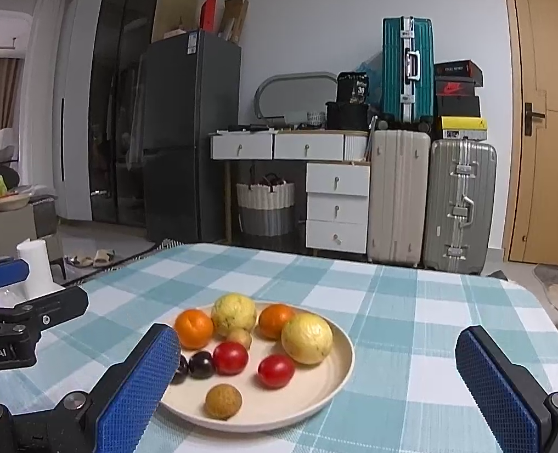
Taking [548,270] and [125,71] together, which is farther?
[125,71]

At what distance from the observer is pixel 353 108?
76.65 inches

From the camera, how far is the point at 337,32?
2.354 meters

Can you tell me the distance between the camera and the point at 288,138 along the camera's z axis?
2068mm

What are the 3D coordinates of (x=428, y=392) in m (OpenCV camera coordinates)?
(0.134, 0.154, 0.261)

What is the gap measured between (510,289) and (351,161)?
1621 mm

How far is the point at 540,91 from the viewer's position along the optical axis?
1.890m

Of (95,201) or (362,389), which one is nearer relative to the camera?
(362,389)

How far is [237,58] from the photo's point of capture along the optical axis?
102.78 inches

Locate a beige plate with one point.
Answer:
(336, 384)

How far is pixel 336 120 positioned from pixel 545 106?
1728 millimetres

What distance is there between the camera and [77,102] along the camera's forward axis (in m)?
2.970

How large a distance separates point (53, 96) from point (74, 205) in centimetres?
133.7

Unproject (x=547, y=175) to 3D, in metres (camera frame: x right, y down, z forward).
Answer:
(2.090, -0.426, 2.014)

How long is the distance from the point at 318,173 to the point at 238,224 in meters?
0.870

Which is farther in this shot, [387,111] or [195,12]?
[195,12]

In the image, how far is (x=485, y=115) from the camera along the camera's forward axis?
2.105 metres

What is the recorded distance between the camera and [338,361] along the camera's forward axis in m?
0.307
